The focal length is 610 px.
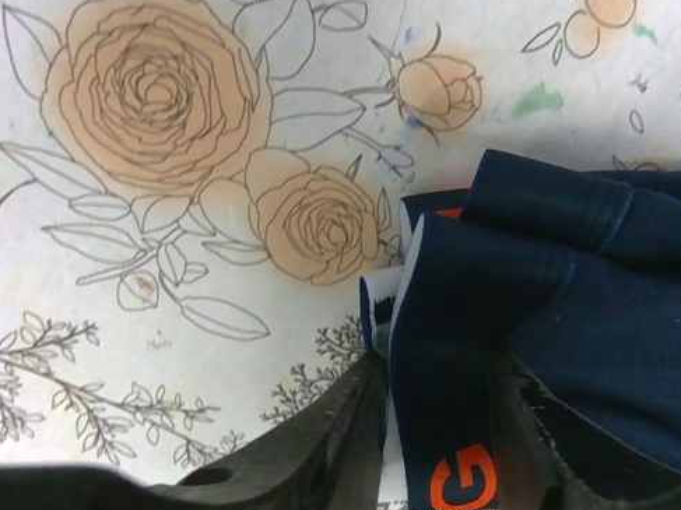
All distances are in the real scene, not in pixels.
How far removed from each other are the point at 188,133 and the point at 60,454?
81 millimetres

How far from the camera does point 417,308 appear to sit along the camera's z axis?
5.14 inches

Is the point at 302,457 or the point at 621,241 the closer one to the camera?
the point at 302,457

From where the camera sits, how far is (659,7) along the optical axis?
13.2 cm

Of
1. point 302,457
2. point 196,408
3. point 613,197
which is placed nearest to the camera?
point 302,457

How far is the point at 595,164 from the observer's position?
141 millimetres

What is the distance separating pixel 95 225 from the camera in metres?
0.135

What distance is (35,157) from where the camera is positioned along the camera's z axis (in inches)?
5.12

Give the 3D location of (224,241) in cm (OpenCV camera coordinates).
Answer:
(-2.5, -0.3, 13.8)

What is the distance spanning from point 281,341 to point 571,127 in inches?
3.35

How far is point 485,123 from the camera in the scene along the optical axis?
13.6 cm

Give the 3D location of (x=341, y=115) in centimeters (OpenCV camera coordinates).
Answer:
(0.1, -3.0, 13.3)

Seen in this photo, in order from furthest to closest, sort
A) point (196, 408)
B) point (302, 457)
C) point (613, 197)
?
1. point (196, 408)
2. point (613, 197)
3. point (302, 457)

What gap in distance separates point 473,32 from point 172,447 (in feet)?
0.391

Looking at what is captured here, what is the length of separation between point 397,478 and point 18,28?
12.6cm

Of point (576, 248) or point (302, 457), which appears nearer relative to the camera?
point (302, 457)

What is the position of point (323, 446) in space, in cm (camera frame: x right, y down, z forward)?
(-0.2, 2.7, 8.7)

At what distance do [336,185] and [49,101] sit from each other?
0.057 meters

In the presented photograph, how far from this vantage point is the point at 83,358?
0.143 m

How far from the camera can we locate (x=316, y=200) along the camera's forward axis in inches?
5.42

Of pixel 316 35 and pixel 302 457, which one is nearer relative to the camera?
pixel 302 457

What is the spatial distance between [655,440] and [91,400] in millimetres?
140

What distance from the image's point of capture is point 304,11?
0.415 feet
